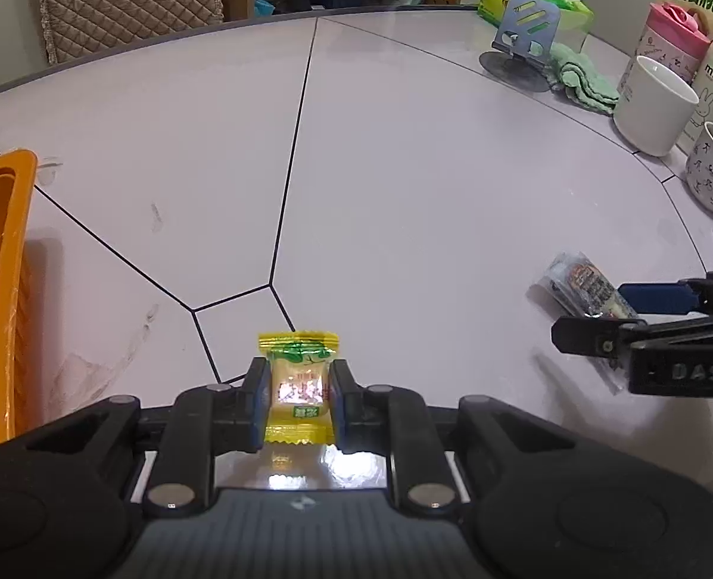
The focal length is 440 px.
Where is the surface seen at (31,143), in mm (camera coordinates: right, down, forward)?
(-267, -119, 280)

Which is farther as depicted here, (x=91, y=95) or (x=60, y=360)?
(x=91, y=95)

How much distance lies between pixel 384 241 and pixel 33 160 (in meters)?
0.207

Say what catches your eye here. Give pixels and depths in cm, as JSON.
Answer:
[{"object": "tabletop", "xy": [403, 170], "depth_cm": 31.2}, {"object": "yellow candy", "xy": [299, 390], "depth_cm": 15.0}]

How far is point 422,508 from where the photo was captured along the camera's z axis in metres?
0.061

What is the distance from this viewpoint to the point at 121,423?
7.9 cm

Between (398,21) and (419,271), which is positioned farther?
(398,21)

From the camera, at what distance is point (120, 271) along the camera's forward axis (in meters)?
0.229

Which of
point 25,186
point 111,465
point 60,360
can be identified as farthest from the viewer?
point 60,360

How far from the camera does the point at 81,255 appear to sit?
0.756 ft

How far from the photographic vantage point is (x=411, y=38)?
45.8 centimetres

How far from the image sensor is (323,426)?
0.469 feet

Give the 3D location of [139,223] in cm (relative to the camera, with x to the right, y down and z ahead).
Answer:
(-13.4, -4.0, 25.1)

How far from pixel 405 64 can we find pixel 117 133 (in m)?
0.289

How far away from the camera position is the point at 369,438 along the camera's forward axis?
0.100m

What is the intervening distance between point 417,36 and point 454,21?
105 millimetres

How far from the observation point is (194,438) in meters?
0.076

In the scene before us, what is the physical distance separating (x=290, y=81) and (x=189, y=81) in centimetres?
9.4
